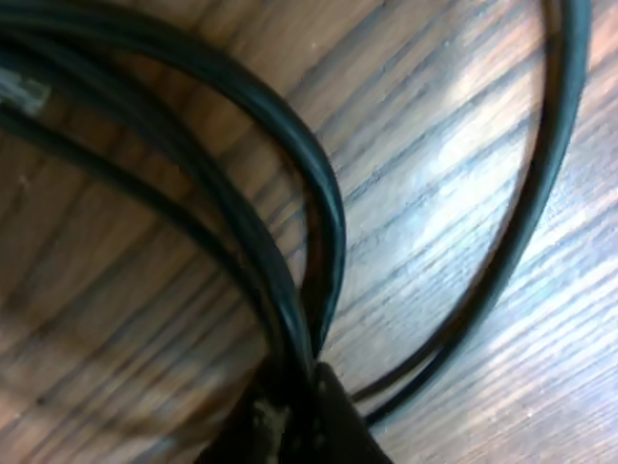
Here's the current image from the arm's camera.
(1) What's the distance from my viewpoint to the wooden table near (469, 129) (centimeters)? Just the number.
Solution: 7.4
(2) please estimate depth for point (70, 66)
(Unit: centimeters) Just the number.
Solution: 6.3
